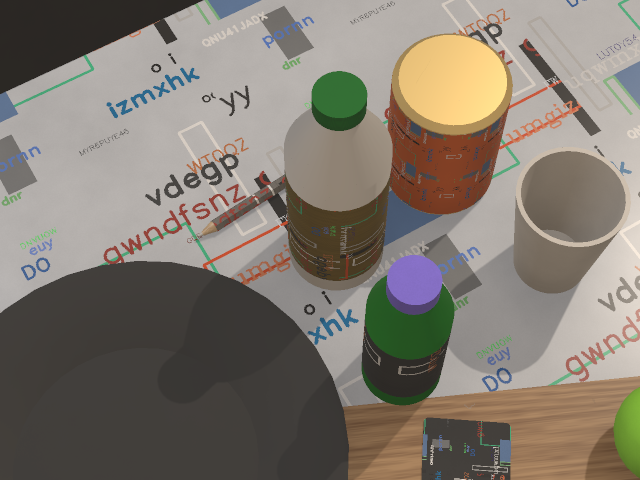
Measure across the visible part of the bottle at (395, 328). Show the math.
Real size ≈ 4.8 cm
Endpoints: (364, 324), (449, 335)
Apparent size = √((449 − 364)² + (335 − 324)²) = 86 px
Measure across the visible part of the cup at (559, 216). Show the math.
Real size ≈ 6.5 cm
Endpoints: (517, 183), (603, 250)
Apparent size = √((603 − 517)² + (250 − 183)²) = 109 px
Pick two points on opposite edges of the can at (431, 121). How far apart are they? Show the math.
Real size ≈ 7.1 cm
Endpoints: (388, 116), (502, 131)
Apparent size = √((502 − 388)² + (131 − 116)²) = 115 px
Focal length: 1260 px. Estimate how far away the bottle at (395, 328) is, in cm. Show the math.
Distance from the camera = focal length × real size / apparent size = 1260 × 4.8 / 86 = 70.3 cm
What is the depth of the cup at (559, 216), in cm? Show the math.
Distance from the camera = focal length × real size / apparent size = 1260 × 6.5 / 109 = 75.1 cm
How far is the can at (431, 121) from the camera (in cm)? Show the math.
Distance from the camera = focal length × real size / apparent size = 1260 × 7.1 / 115 = 77.8 cm
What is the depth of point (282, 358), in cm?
78.8
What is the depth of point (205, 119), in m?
0.884
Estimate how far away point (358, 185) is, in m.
0.708
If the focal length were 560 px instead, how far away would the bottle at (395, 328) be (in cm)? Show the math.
Distance from the camera = focal length × real size / apparent size = 560 × 4.8 / 86 = 31.3 cm
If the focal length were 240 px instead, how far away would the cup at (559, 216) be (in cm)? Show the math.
Distance from the camera = focal length × real size / apparent size = 240 × 6.5 / 109 = 14.3 cm
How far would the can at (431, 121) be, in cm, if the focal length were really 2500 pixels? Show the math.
Distance from the camera = focal length × real size / apparent size = 2500 × 7.1 / 115 = 154.3 cm
